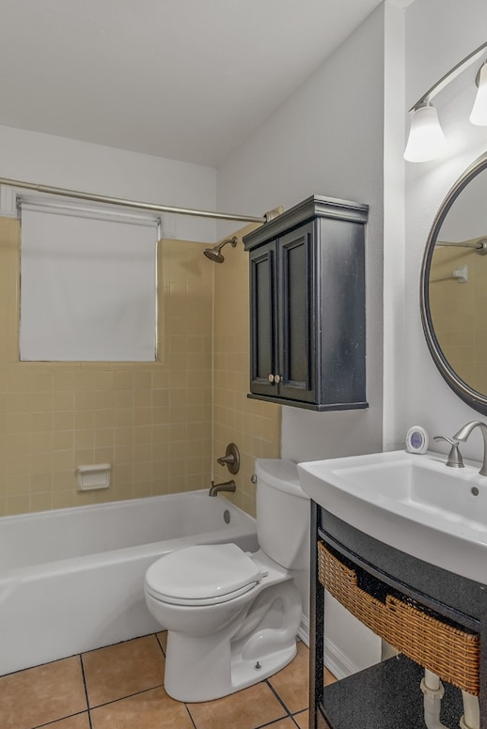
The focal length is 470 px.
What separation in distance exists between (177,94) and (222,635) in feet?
7.72

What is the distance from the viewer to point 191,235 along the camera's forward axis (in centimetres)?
300

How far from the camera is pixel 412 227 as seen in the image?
1.62 m

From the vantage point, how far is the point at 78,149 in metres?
2.68

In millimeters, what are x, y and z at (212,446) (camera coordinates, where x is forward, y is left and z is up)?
(3083, 205, -530)

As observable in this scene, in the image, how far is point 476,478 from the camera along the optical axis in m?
1.25

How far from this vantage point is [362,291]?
1723mm

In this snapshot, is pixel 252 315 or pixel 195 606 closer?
pixel 195 606

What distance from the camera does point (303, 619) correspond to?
82.6 inches

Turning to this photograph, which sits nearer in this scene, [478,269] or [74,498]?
[478,269]

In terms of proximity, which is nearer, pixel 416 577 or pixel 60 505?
pixel 416 577

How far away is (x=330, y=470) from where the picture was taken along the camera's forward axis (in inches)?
52.8

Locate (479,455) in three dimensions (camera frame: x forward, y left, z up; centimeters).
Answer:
(139, -69, -26)

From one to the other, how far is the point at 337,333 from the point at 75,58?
5.26 ft

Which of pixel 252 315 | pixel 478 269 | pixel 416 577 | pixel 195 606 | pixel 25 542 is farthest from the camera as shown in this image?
pixel 25 542

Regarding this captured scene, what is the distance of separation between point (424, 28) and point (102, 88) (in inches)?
56.4

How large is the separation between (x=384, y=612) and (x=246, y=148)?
241 cm

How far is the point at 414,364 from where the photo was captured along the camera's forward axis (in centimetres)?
163

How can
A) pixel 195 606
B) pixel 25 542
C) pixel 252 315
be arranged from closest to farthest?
pixel 195 606 < pixel 252 315 < pixel 25 542

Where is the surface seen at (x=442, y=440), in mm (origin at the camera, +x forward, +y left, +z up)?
(1473, -623, -234)

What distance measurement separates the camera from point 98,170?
274 cm

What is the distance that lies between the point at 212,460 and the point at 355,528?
78.6 inches

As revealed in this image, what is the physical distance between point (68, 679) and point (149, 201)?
2.47m
